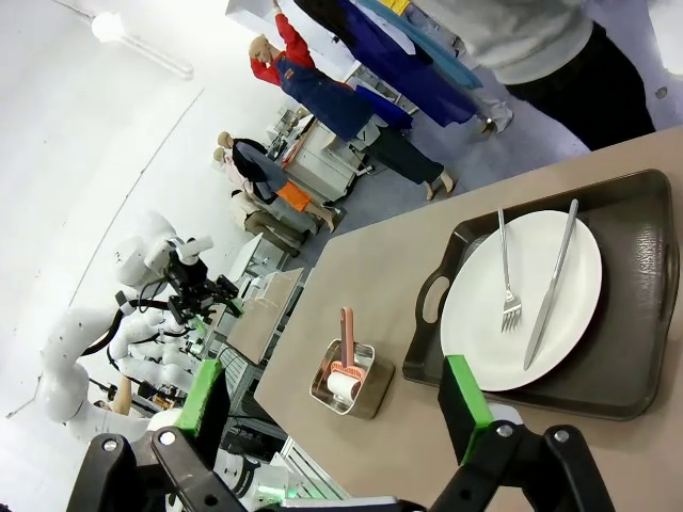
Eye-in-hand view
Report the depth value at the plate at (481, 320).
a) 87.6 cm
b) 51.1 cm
b
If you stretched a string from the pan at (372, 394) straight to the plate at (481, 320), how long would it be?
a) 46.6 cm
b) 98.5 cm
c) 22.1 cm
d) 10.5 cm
c
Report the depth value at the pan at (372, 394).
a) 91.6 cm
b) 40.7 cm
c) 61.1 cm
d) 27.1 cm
c
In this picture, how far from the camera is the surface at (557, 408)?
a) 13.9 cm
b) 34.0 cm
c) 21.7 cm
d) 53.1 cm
b
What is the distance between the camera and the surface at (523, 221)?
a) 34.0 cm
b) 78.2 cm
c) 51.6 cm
c
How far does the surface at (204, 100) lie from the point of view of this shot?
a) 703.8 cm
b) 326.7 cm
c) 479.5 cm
c
